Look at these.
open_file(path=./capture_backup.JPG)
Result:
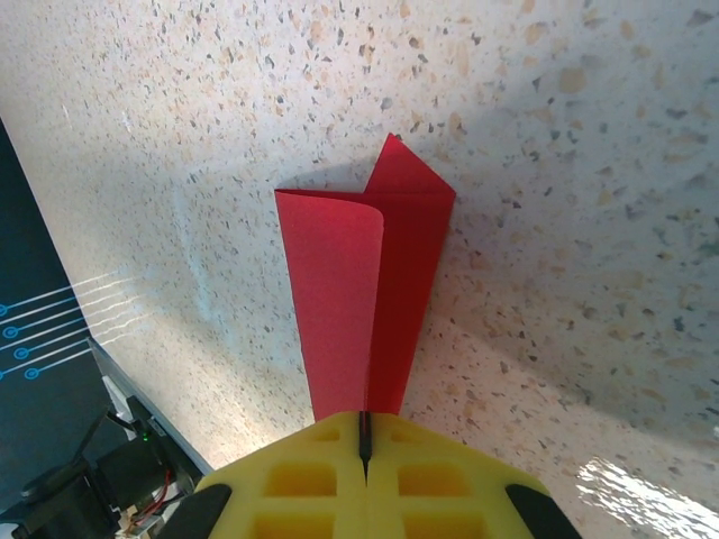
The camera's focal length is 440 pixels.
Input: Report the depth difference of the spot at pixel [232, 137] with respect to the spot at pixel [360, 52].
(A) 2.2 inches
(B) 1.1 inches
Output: A
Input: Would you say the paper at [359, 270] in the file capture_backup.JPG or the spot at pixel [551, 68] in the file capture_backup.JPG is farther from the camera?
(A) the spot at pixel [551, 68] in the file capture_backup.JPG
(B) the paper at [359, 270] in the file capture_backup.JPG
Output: B
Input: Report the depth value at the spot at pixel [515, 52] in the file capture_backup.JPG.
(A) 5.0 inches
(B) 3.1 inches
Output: B
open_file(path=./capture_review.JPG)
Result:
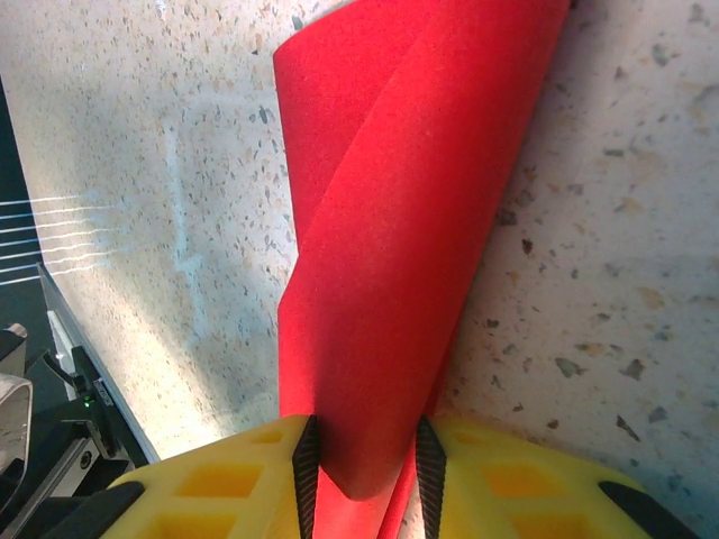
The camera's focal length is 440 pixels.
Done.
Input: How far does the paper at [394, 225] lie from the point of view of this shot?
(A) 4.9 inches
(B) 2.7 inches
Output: B
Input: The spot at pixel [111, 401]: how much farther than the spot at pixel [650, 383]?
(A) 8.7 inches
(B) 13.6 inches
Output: B
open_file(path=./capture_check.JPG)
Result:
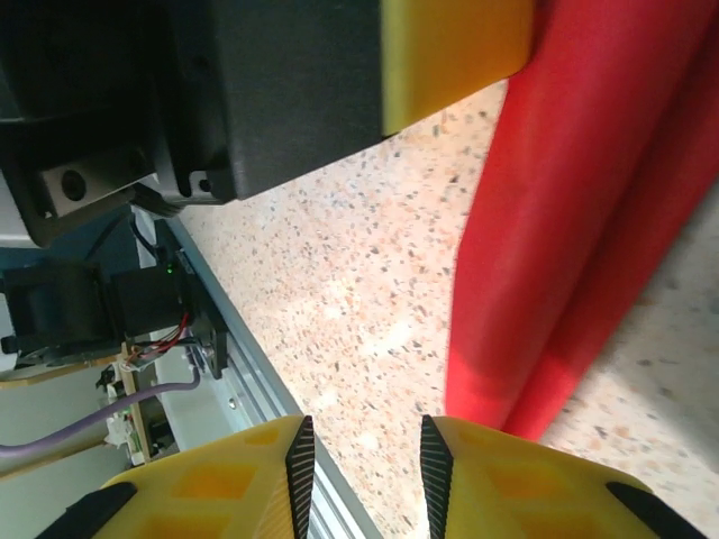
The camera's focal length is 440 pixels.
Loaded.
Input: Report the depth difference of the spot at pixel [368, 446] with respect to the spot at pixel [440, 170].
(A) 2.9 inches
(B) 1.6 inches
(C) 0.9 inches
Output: A
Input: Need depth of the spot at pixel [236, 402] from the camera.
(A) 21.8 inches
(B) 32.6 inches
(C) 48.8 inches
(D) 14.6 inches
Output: D
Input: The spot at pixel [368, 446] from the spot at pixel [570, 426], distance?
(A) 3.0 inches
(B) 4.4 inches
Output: B
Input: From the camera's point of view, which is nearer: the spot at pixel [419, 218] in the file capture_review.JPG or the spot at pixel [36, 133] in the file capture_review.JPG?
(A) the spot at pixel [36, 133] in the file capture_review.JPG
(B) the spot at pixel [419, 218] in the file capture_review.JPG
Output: B
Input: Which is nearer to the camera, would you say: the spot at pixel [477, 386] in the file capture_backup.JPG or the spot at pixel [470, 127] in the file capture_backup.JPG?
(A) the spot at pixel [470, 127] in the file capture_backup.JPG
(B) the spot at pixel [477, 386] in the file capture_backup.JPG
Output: A
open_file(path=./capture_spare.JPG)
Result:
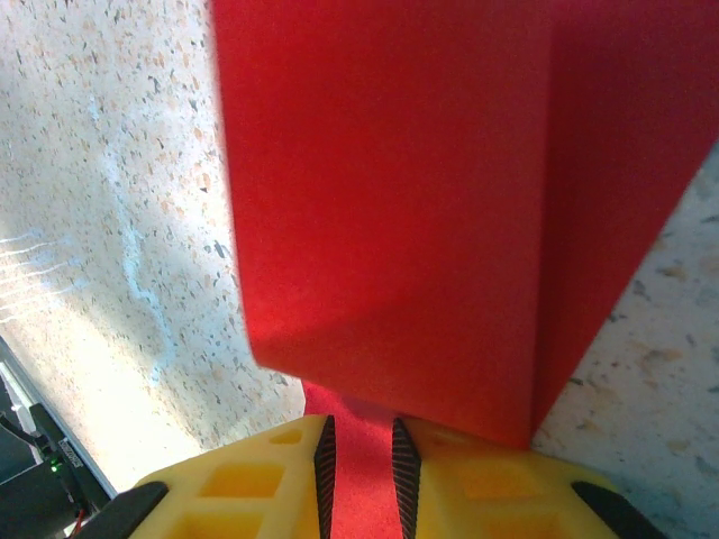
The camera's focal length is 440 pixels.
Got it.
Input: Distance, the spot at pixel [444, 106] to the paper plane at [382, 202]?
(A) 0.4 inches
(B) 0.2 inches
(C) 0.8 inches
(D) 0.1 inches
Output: C
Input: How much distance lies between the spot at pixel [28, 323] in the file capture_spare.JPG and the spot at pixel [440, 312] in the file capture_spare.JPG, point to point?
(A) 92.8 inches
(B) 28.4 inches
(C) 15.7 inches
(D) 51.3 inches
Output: C
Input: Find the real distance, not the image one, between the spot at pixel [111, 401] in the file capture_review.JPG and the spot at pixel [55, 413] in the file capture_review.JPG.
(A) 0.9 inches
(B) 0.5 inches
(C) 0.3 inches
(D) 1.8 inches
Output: D
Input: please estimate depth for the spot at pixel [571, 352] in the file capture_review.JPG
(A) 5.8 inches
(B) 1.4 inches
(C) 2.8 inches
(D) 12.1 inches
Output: C
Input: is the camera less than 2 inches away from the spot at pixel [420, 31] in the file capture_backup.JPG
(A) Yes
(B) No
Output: B
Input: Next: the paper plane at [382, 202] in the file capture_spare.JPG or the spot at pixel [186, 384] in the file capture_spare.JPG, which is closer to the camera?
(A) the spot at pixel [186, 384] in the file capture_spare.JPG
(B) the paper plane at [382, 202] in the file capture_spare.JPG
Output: B
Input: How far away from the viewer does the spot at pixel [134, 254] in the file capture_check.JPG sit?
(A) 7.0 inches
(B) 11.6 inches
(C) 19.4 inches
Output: C
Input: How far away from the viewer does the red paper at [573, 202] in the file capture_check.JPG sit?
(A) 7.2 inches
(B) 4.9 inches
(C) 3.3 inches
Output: C
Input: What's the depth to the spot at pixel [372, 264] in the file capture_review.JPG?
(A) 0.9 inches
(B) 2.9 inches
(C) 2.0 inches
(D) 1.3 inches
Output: B
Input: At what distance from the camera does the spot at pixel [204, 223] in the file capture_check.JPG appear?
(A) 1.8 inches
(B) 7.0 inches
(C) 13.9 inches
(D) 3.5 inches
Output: C
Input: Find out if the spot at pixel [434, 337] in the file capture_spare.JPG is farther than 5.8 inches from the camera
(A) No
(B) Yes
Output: A
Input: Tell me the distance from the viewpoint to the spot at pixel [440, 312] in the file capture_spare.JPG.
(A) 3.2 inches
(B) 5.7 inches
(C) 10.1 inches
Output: A
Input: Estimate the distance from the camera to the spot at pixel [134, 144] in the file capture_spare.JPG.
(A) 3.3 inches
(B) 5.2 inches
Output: B
